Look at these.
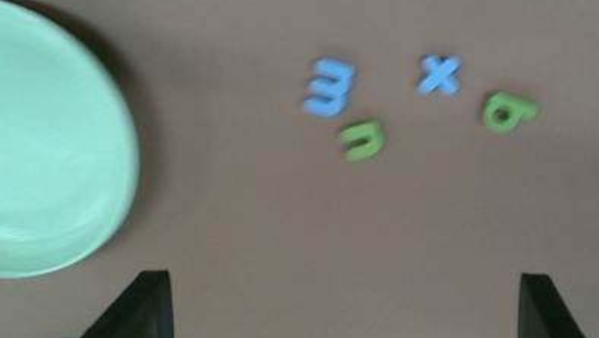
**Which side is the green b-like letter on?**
Right.

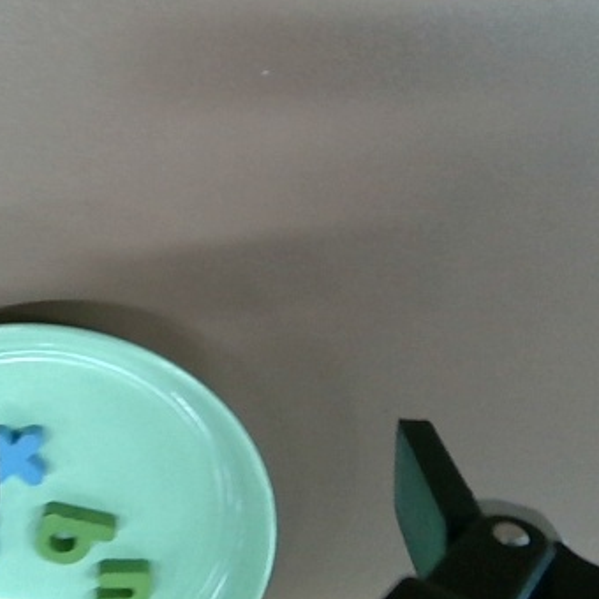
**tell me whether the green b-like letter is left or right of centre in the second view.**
Left.

